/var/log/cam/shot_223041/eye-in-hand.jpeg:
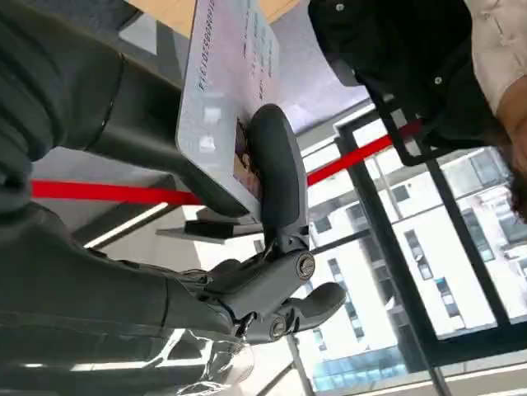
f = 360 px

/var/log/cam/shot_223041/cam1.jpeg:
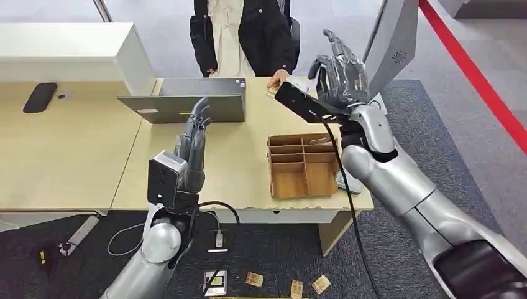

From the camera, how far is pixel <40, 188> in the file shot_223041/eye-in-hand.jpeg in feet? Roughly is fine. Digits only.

3

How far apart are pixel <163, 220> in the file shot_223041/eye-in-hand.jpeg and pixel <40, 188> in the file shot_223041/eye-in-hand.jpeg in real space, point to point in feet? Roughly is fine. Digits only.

9

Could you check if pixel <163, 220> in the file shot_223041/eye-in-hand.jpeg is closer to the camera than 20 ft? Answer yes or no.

Yes.

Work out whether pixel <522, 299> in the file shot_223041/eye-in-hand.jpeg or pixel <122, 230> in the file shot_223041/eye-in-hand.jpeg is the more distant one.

pixel <122, 230> in the file shot_223041/eye-in-hand.jpeg

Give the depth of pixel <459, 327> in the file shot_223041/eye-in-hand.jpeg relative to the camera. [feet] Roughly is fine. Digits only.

10

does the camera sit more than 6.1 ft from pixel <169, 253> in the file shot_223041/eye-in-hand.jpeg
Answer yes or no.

Yes.

